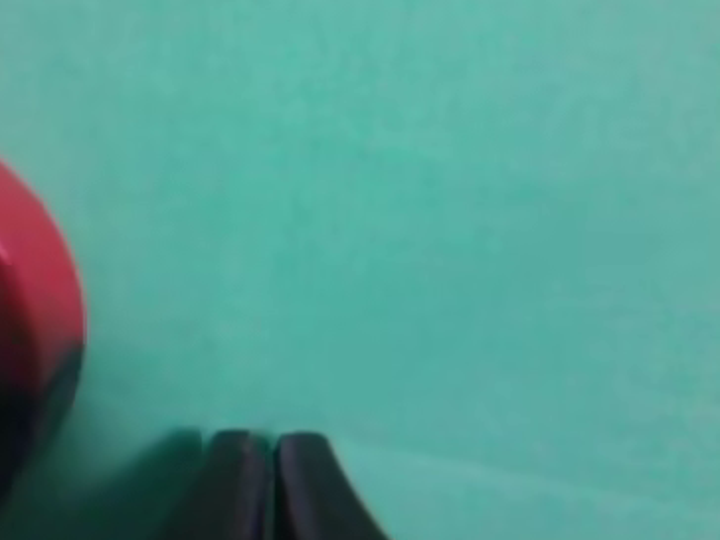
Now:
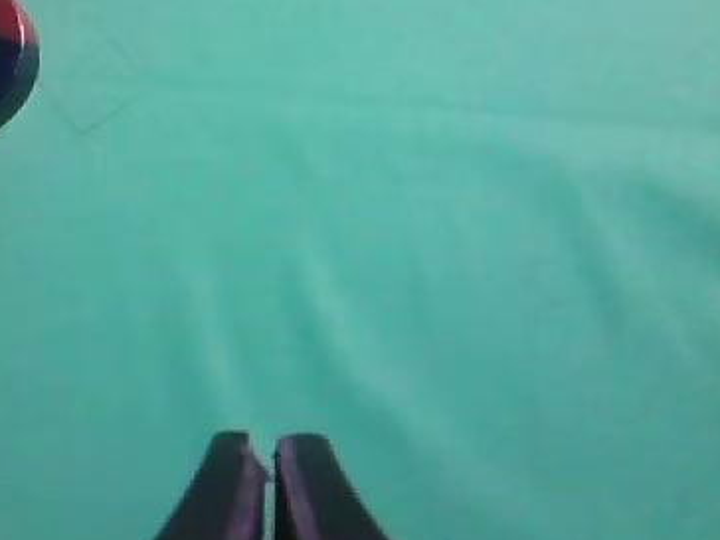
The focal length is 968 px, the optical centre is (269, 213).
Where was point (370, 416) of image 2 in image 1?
out of view
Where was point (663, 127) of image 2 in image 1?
out of view
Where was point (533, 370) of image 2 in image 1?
out of view
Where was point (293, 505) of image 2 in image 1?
on the gripper
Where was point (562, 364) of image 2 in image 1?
out of view
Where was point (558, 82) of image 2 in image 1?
out of view
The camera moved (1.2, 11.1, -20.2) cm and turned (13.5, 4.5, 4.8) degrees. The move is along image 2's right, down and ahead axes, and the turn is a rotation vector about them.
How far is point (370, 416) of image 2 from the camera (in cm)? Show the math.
Match in image 1: out of view, so can't triangulate
Estimated depth ≈ 36.3 cm
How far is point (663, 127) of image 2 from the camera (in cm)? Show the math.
Match in image 1: out of view, so can't triangulate
Estimated depth ≈ 37.1 cm
